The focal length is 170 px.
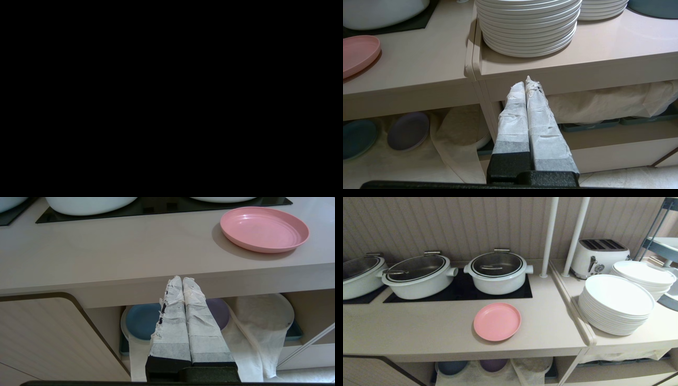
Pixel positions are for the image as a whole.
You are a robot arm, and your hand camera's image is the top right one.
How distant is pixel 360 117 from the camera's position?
422 mm

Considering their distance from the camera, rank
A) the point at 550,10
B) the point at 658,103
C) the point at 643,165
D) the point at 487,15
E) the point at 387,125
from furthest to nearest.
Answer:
the point at 643,165 > the point at 387,125 > the point at 658,103 > the point at 487,15 > the point at 550,10

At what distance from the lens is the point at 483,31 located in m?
0.394

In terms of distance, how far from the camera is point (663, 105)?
664mm

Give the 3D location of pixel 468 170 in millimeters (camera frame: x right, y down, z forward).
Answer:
(-193, 335, 744)

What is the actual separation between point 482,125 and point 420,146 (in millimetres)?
280

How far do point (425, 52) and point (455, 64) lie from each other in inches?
4.44

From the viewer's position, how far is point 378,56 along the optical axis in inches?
18.03

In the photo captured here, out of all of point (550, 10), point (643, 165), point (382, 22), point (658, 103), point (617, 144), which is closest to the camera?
point (550, 10)

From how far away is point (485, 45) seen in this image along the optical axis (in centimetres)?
43.2

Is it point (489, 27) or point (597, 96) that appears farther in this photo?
point (597, 96)

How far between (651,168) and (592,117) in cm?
67.2

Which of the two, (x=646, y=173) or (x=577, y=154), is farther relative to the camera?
(x=646, y=173)

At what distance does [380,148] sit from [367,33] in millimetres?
494

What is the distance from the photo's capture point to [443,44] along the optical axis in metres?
0.467

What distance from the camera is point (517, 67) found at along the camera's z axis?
367 millimetres

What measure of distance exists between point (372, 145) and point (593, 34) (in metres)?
0.989

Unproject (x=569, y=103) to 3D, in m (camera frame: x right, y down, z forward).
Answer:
(0.226, 0.035, 0.664)

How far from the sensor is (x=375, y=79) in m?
0.389

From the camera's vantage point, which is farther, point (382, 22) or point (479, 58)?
point (382, 22)

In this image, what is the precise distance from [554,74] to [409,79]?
32.5 cm

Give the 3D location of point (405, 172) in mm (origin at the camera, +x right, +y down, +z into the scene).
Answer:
(-450, 333, 709)

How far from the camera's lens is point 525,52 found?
36.0cm
